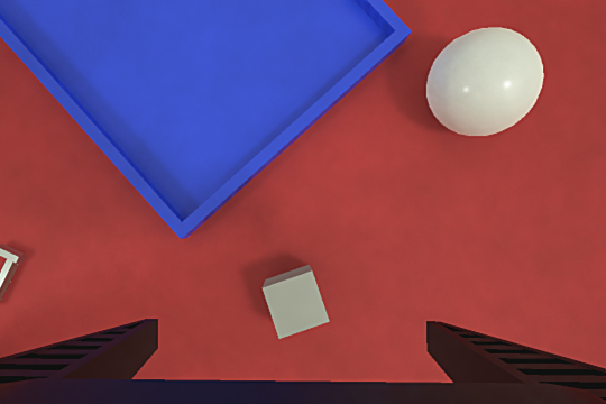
fingertip distance (the cube located at (x=294, y=301)): 8.7 centimetres
lateral and vertical end effector move to the ball located at (x=485, y=81): 10.8 centimetres right, 12.0 centimetres up
sideways and up-down fingertip shift to the spot at (x=336, y=222): 3.1 centimetres right, 4.0 centimetres up
gripper-frame offset to the hex key located at (x=5, y=274): 19.8 centimetres left, 0.5 centimetres up, 11.1 centimetres forward
gap fingertips the spot at (x=327, y=45): 20.8 centimetres
the spot at (x=194, y=61) left/right from fingers: 7.1 centimetres left
wrist image vertical delta from the gripper axis to the spot at (x=194, y=61): 15.7 centimetres up
